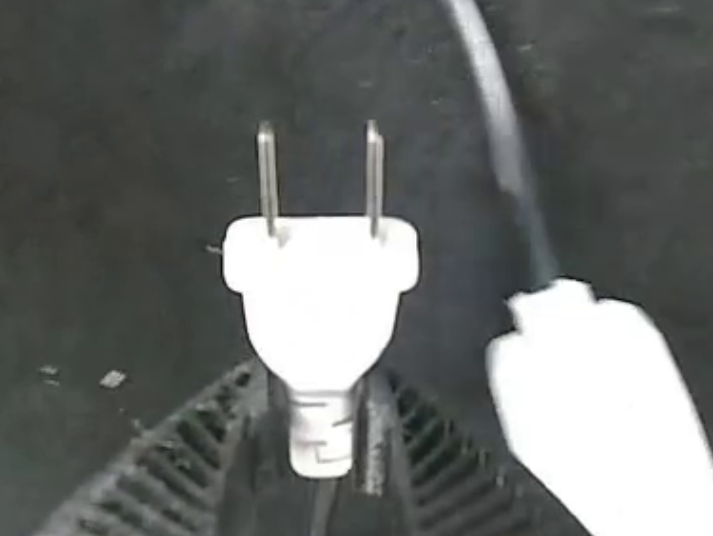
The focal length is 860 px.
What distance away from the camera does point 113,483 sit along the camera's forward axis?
101mm

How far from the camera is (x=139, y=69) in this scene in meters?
0.166

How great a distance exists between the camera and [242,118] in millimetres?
165

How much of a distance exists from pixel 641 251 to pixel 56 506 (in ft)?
0.429

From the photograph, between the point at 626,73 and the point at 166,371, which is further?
the point at 166,371

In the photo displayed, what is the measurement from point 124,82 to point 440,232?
67mm

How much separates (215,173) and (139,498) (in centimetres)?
8.2

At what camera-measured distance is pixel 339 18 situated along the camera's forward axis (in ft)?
0.524

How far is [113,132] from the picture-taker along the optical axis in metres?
0.169

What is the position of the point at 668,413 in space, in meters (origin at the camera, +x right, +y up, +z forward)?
(0.054, -0.025, 0.149)

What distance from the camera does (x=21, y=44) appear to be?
0.550 ft

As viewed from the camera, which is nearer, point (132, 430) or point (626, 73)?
point (626, 73)

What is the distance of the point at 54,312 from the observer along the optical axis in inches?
6.97

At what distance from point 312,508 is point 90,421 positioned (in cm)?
5.0

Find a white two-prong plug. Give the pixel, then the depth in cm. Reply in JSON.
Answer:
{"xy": [322, 287], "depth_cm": 11.7}

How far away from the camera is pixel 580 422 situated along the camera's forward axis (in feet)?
0.490

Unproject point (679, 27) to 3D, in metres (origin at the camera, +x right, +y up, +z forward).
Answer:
(0.057, 0.043, 0.153)

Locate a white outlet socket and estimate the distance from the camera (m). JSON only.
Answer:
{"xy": [611, 436], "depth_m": 0.149}
